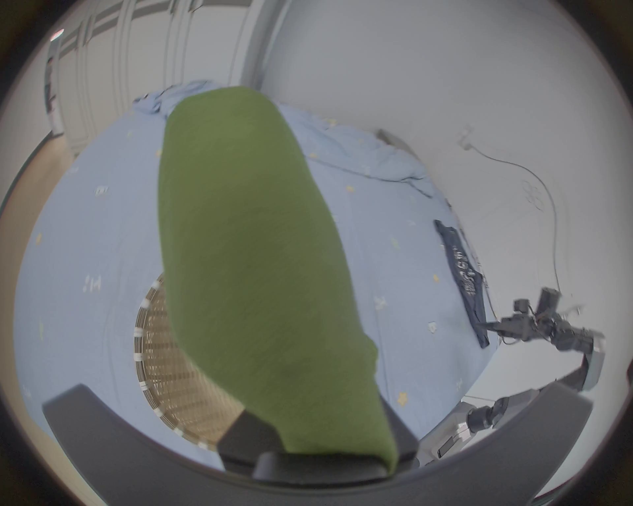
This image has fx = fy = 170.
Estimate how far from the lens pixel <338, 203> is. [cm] 50.4 centimeters
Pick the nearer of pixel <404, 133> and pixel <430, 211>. pixel <430, 211>
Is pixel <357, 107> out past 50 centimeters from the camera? yes
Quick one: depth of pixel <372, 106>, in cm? 118.3 centimeters
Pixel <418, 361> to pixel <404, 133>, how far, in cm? 196.9 centimeters
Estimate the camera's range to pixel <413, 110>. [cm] 118.7 centimeters
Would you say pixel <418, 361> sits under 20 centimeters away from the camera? no
